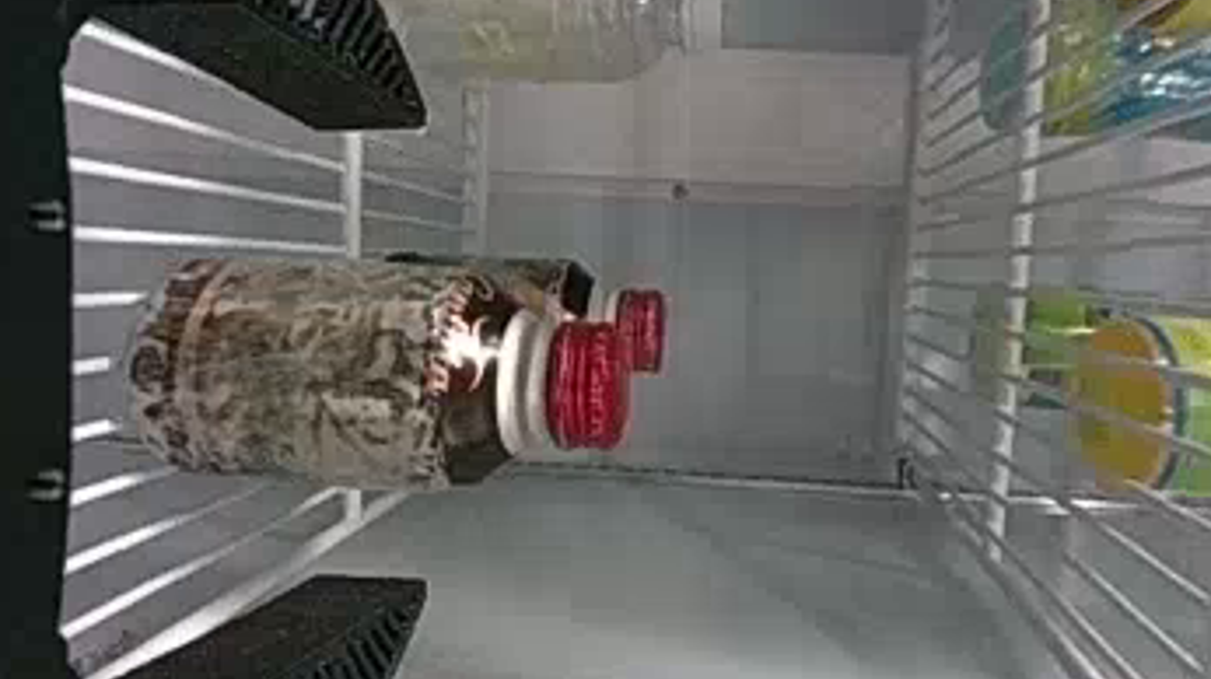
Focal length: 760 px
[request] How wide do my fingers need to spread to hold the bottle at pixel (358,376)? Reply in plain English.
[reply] Somewhere near 6.2 centimetres.
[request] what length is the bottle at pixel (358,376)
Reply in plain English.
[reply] That's around 13.1 centimetres.
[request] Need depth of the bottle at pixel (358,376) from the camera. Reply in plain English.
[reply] 19.8 centimetres from the camera.
